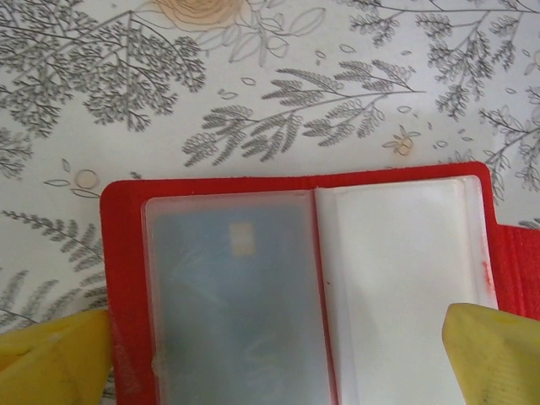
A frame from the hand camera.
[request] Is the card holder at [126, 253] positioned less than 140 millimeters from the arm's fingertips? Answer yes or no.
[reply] yes
